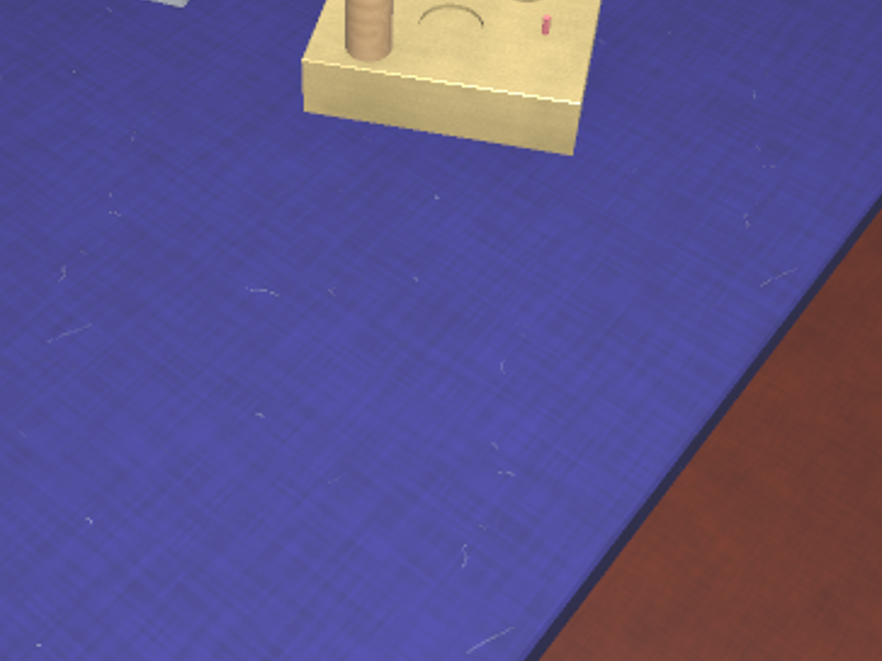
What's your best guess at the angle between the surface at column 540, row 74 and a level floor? 0 degrees.
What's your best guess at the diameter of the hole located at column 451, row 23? 0.036m.
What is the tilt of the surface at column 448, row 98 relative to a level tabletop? 90 degrees.
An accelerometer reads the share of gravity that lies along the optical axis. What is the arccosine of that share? 38 degrees.
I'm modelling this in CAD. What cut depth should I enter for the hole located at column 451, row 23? 0.003m.
